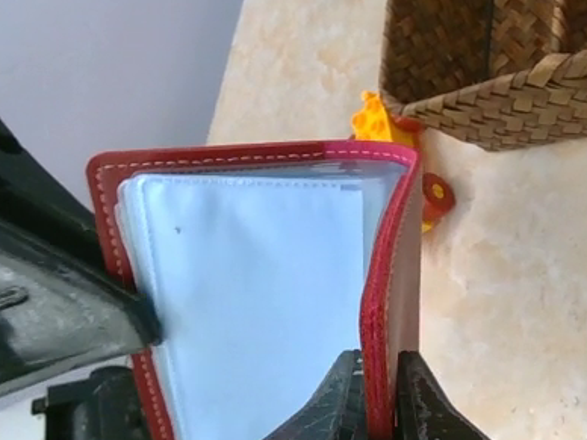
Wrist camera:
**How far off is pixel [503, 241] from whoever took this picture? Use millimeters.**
346 millimeters

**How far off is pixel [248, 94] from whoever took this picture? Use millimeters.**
656 millimeters

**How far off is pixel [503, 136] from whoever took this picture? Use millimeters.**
320 millimeters

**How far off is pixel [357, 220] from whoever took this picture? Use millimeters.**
150 millimeters

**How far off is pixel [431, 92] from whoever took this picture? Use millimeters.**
351 millimeters

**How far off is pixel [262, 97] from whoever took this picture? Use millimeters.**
629 millimeters

